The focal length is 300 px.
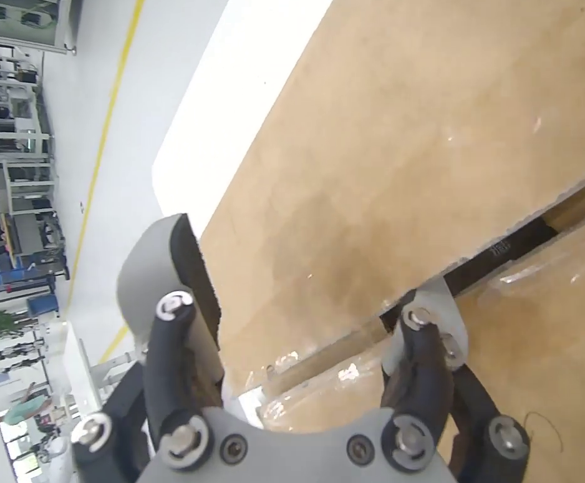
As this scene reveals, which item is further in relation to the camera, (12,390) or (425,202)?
(12,390)

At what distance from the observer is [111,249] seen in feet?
9.763

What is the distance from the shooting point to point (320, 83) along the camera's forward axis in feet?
0.439

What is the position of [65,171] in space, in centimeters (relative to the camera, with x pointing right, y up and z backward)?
(-286.2, 88.4, -371.7)

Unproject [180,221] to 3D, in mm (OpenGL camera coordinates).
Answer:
(-40, 7, -107)

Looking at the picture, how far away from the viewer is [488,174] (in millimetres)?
94

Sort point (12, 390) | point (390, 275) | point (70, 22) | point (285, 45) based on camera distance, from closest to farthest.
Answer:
point (390, 275) < point (285, 45) < point (70, 22) < point (12, 390)

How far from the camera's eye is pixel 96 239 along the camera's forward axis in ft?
10.798

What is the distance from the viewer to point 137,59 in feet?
6.413

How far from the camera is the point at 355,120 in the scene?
0.125 m

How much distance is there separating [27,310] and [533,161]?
7497mm

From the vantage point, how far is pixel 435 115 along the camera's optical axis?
0.337 ft

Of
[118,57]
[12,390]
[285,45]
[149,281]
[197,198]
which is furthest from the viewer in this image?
[12,390]

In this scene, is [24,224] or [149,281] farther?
[24,224]

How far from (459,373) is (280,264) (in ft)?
0.354

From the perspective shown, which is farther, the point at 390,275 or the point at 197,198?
the point at 197,198

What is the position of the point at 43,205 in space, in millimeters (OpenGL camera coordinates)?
(-3866, 555, -4554)

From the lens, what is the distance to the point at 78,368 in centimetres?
175.1

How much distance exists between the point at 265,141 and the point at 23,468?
7307mm

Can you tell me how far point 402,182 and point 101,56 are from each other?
3138 millimetres

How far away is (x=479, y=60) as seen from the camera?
0.296 ft

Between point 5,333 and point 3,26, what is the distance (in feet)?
17.492

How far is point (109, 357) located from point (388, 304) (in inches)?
178.86
